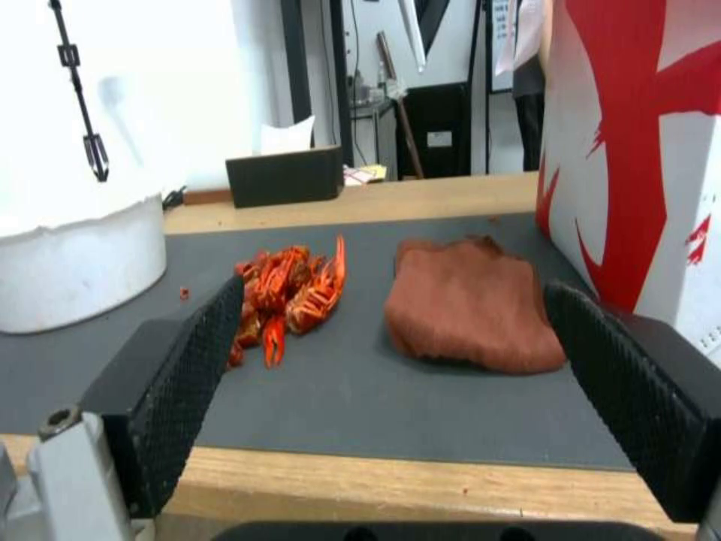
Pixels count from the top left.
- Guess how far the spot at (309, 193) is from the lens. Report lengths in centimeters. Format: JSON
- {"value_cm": 76.0}
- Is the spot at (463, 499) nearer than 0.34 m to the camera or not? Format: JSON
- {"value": true}
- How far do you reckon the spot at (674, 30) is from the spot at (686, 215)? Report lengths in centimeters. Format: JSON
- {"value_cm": 8.7}
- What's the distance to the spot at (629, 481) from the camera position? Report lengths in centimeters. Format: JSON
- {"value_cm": 20.1}
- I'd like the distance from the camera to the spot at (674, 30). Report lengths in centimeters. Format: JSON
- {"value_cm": 22.8}
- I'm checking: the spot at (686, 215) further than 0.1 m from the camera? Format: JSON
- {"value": true}
